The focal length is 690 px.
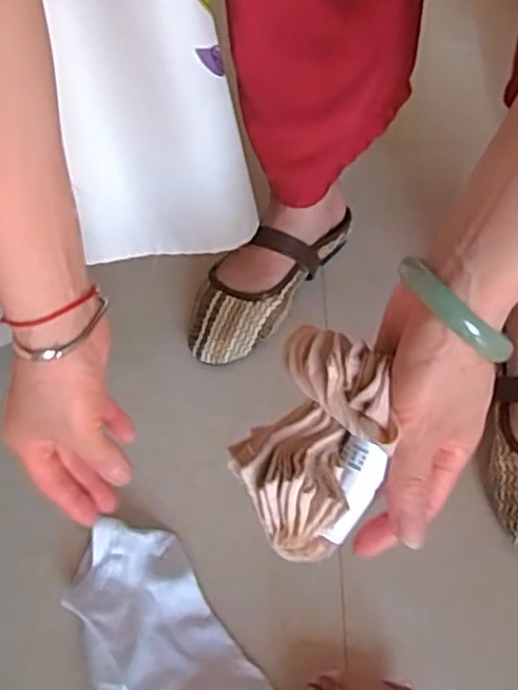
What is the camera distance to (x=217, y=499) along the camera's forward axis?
1.883ft

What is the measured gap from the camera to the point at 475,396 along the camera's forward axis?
0.329m

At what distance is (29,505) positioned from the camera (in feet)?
1.890

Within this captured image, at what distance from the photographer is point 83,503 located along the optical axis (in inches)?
17.84

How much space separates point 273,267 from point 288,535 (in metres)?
0.374

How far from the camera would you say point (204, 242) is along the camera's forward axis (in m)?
0.573

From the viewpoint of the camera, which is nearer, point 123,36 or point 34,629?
point 123,36

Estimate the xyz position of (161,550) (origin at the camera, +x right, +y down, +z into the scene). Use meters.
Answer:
(-0.074, 0.155, 0.533)

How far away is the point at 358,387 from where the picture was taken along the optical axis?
33.8 cm

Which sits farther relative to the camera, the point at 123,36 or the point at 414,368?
the point at 123,36

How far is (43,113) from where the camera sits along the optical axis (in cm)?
30.8

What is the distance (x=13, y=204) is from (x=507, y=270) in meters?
0.223

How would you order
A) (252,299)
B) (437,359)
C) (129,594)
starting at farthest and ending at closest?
(252,299)
(129,594)
(437,359)

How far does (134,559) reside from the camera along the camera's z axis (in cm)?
51.5

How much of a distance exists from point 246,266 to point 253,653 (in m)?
0.343

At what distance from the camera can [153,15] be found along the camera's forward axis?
397 mm

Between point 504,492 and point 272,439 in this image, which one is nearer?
point 272,439

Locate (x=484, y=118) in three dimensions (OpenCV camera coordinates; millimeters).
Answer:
(446, -448, 1357)

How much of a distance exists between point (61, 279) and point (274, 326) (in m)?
0.340

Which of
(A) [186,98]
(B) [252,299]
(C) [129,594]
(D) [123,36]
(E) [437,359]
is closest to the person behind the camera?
(E) [437,359]

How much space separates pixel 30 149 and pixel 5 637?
0.375m

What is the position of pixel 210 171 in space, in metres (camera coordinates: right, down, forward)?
(-0.036, -0.129, 0.511)

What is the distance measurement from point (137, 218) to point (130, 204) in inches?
0.67
